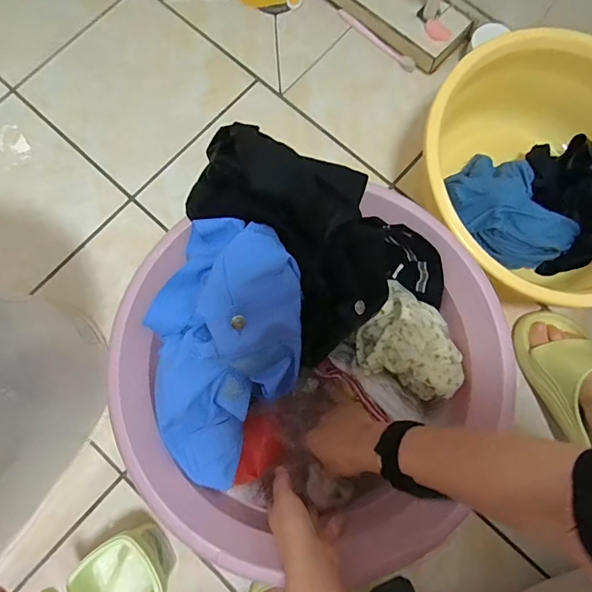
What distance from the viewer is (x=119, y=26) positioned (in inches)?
31.87

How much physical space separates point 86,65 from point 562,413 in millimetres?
973

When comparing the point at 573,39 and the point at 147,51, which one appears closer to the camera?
the point at 573,39

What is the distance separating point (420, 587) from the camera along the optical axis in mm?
578

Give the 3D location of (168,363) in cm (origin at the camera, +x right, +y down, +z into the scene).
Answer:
(-13.8, 7.3, 47.2)

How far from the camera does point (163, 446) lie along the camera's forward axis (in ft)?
1.598

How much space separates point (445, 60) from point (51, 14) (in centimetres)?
72.1

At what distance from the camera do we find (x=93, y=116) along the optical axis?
2.532ft

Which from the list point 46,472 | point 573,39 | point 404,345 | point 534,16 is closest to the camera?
point 404,345

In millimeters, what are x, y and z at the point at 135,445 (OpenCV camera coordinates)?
(-174, 163, 474)

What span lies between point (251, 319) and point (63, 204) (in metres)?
0.481

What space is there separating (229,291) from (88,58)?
2.111 feet

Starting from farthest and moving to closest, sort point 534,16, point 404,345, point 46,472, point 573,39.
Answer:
1. point 46,472
2. point 534,16
3. point 573,39
4. point 404,345

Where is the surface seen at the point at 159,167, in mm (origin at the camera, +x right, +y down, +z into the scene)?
(-235, -221, 752)

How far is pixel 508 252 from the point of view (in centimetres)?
63.6

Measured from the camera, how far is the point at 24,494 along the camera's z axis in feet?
2.422

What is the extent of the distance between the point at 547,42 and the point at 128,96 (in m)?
0.670

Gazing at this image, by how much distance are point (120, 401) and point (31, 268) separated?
1.236 feet

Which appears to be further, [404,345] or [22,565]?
[22,565]

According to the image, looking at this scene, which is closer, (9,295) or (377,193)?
(377,193)

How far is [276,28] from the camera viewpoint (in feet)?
2.661

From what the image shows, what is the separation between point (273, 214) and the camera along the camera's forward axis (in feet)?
1.488

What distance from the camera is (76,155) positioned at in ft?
2.444
